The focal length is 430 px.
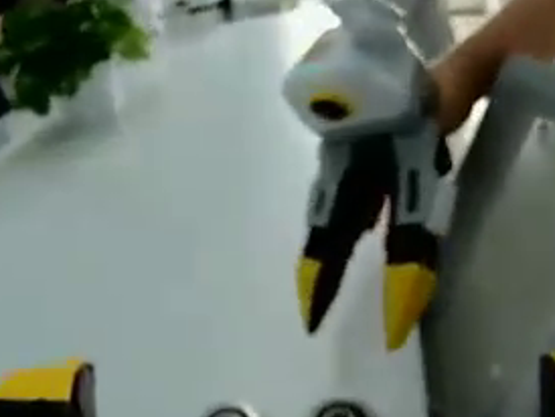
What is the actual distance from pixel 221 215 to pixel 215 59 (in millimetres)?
861

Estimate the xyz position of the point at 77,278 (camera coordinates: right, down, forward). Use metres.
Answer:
(-0.211, 0.077, 0.420)

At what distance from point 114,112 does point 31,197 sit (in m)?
0.328

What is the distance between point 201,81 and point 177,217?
603 mm

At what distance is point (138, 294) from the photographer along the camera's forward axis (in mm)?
385

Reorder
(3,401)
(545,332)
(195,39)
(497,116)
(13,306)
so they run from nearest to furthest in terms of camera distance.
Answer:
(3,401)
(545,332)
(497,116)
(13,306)
(195,39)

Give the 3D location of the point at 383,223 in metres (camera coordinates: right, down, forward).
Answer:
(0.103, 0.016, 0.411)

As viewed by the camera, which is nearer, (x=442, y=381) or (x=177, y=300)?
(x=442, y=381)

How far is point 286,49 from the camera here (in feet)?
3.780

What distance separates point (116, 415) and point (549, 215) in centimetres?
32.1

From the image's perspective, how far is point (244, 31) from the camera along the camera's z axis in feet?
5.161

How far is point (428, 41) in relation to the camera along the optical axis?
98.1 centimetres

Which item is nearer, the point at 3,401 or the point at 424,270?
the point at 3,401

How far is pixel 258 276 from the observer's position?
1.251 ft

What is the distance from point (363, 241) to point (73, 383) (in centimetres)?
32.9

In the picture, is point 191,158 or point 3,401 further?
point 191,158

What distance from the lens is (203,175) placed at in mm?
567

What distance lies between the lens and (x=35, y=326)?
362 millimetres

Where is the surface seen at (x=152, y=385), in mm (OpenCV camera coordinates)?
(-93, 133, 294)

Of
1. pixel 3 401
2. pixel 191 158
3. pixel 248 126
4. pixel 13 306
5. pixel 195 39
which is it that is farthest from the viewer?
pixel 195 39

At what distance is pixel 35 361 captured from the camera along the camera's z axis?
0.323m

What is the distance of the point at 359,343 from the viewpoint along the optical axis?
11.71 inches

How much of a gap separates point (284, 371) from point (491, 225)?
18.0cm
